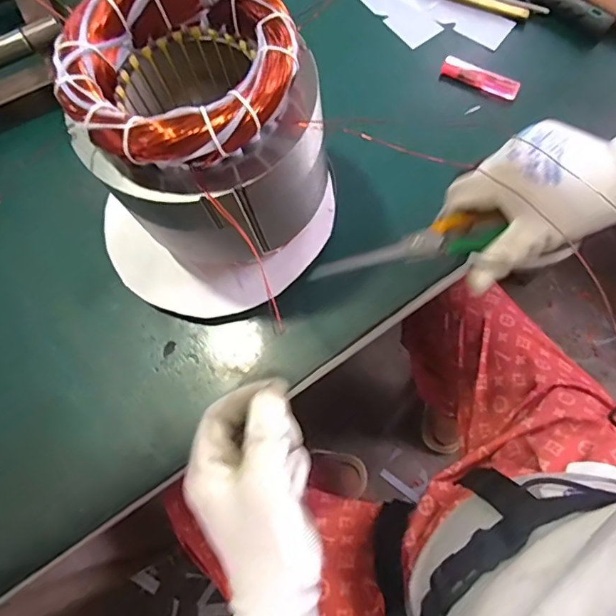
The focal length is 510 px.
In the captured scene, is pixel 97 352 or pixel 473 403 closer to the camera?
pixel 97 352

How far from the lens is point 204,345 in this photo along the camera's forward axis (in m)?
0.427

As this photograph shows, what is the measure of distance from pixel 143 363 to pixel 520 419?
1.334 feet

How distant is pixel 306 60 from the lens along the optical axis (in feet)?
1.052

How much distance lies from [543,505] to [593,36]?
0.455 m

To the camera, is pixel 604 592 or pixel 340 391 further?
pixel 340 391

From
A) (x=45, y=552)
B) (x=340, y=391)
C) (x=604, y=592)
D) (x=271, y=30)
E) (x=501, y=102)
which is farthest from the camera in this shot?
(x=340, y=391)

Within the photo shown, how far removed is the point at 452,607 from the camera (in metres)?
0.388

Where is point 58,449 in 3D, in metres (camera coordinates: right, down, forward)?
(-0.184, 0.103, 0.419)

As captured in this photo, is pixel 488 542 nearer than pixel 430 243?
No

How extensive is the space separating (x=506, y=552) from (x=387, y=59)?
1.520 feet

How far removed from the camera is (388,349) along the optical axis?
3.740 ft

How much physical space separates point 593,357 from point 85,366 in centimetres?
109.6

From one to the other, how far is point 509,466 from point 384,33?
0.472 m

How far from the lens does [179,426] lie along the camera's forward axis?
42.1 centimetres

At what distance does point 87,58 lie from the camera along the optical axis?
11.51 inches

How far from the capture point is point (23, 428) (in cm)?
42.2

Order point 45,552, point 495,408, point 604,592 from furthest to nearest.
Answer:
point 495,408
point 45,552
point 604,592

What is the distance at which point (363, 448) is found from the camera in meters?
1.134

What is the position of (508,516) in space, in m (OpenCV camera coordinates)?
(0.162, 0.164, 0.413)

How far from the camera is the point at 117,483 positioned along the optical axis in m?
0.411

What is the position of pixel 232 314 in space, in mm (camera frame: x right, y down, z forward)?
(-58, 3, 419)

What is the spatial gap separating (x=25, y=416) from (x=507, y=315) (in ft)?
1.744
